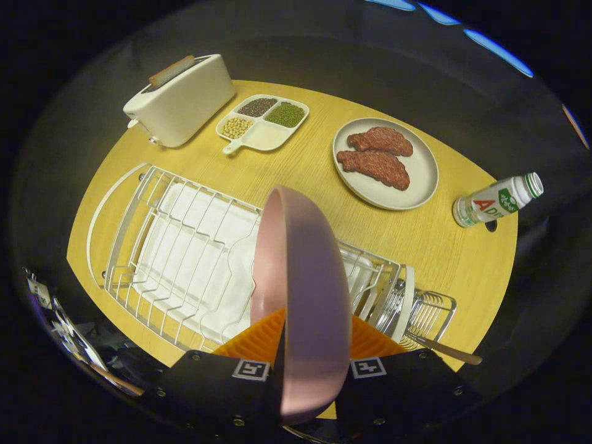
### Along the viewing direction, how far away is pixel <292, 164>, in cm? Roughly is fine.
33 centimeters

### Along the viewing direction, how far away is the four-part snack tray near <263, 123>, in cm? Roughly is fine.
35 centimeters

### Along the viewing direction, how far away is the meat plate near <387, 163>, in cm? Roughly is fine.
31 centimeters

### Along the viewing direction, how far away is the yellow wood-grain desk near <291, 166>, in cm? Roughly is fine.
33 centimeters

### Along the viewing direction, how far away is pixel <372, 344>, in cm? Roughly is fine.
8 centimeters

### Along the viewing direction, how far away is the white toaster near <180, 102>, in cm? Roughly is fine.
26 centimeters

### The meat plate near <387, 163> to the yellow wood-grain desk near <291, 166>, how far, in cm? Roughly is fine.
16 centimeters

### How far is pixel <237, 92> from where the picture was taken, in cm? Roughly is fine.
40 centimeters

